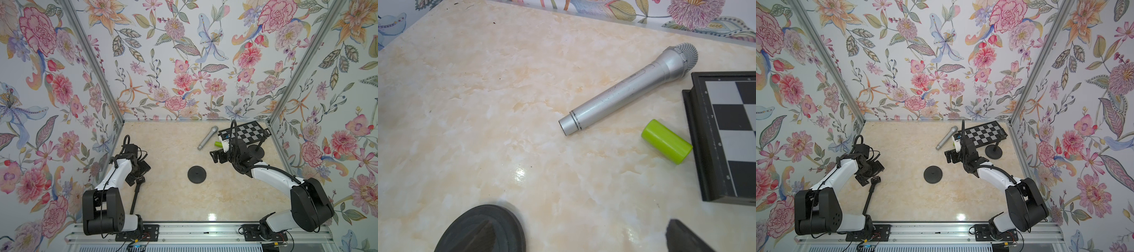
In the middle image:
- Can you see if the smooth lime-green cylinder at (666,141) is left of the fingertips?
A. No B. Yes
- A. No
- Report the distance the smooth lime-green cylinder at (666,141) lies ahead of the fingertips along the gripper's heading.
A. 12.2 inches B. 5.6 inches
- B. 5.6 inches
